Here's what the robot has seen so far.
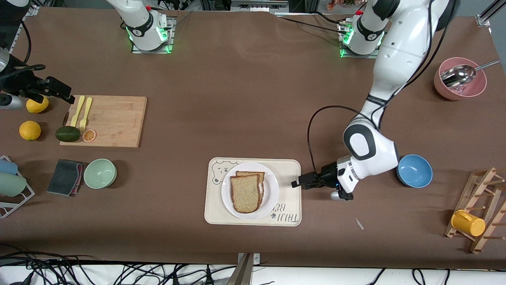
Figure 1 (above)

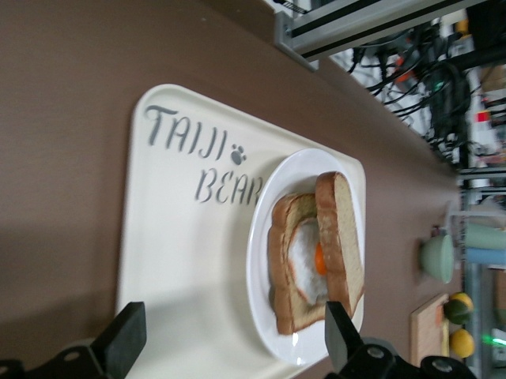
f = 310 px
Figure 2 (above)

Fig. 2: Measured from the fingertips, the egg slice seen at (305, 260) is 16.0 cm away.
